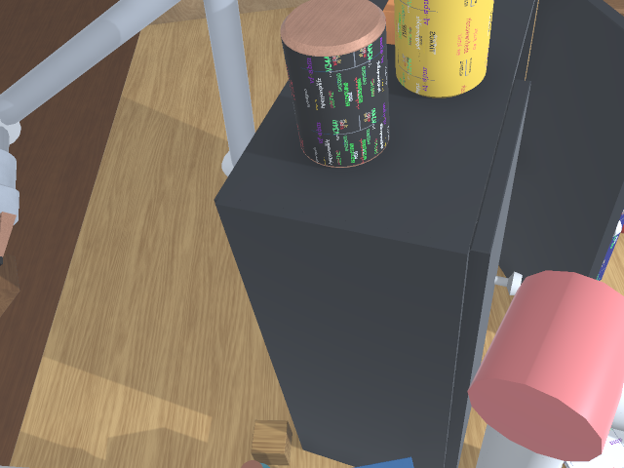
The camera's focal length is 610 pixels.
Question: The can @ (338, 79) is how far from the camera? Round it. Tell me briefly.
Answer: The camera is separated from the can @ (338, 79) by 42 cm.

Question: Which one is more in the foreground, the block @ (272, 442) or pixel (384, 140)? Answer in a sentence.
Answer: In the depth comparison of the block @ (272, 442) and pixel (384, 140), the closer one is pixel (384, 140).

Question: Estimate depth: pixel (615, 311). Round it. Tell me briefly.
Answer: The camera depth at pixel (615, 311) is 26 cm.

